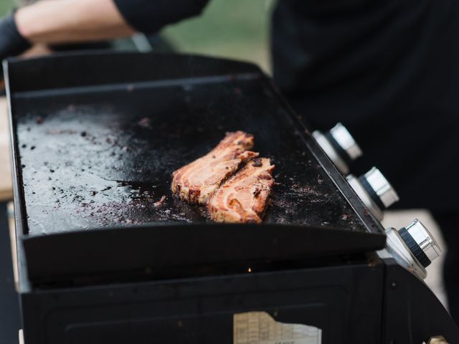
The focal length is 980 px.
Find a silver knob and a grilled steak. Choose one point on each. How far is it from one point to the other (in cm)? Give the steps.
Silver knob: at (412, 247), depth ~ 111.2 cm
Grilled steak: at (212, 168), depth ~ 119.9 cm
Difference across the image ~ 24.6 cm
Depth difference = 119.9 - 111.2 = 8.7 cm
Distance = sqrt(difference across the image**2 + depth difference**2) = sqrt(24.6**2 + 8.7**2) = 26.1 cm
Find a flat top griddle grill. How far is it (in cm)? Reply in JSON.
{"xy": [138, 151], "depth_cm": 130.8}
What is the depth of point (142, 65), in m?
1.56
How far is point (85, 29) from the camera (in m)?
1.59
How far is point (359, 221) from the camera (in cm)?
110.1
